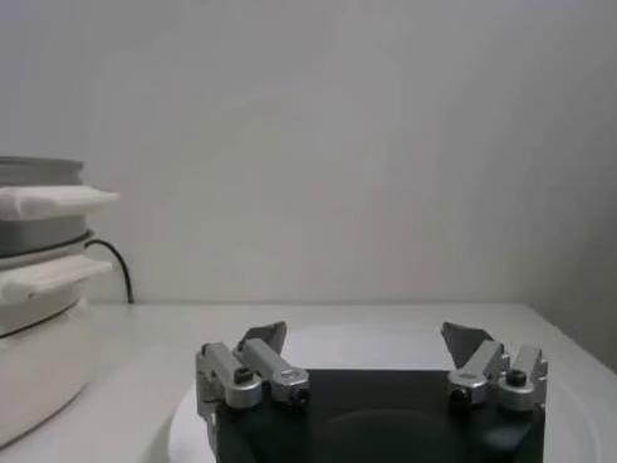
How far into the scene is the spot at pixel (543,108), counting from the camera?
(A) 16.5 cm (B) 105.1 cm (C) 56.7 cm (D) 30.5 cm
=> C
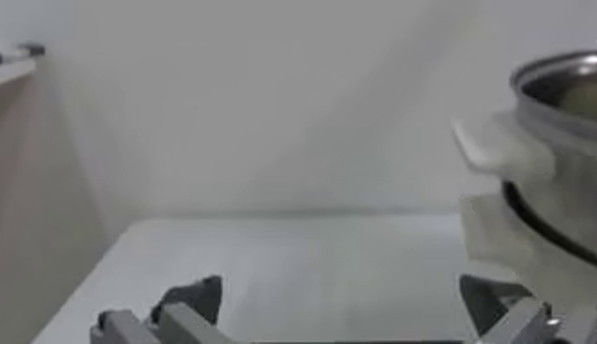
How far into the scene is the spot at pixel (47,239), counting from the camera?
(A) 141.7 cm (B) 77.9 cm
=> B
